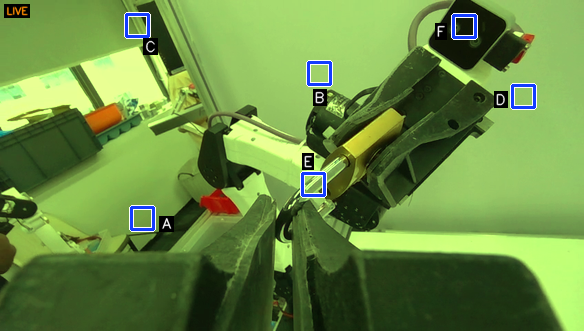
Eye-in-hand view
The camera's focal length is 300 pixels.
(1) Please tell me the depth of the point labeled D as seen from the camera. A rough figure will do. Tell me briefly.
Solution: Depth: 0.53 m.
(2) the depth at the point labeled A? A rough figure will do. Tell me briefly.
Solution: That's 2.50 m.
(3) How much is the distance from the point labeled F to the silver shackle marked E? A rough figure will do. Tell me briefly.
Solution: Just about 0.18 m.
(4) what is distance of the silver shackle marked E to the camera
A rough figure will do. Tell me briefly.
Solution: The silver shackle marked E sits about 0.13 m away.
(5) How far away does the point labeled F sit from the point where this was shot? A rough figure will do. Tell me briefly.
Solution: Approximately 0.21 m.
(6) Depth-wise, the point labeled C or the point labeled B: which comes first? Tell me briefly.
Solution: The point labeled B is nearer the lens.
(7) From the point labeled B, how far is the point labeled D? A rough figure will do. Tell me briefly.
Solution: roughly 0.39 m
